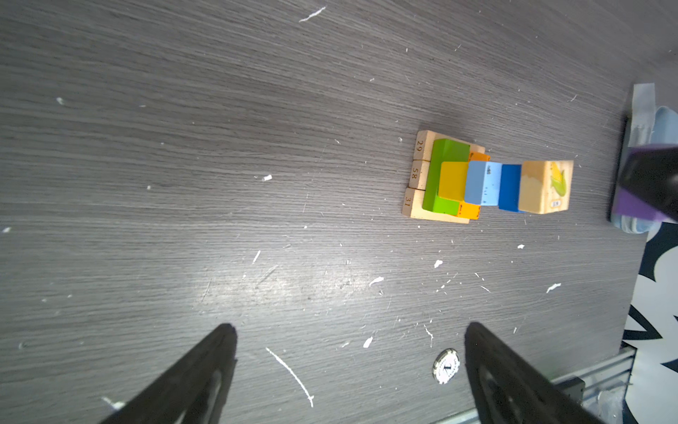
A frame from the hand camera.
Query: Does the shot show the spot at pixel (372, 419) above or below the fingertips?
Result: Below.
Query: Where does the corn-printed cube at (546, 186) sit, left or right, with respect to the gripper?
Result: Right.
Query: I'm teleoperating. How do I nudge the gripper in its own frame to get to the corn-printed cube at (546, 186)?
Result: Right: 122 mm; up: 32 mm; forward: 68 mm.
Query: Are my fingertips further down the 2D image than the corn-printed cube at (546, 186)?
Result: Yes.
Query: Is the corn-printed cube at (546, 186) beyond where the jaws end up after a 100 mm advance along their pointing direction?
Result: No.
